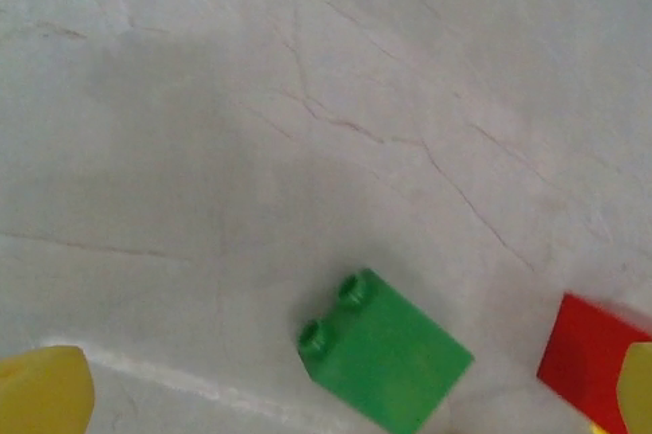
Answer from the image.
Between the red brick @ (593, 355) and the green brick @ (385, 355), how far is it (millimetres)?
70 mm.
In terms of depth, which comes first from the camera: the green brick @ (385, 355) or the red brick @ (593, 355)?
The green brick.
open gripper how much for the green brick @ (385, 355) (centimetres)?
4.1 cm.
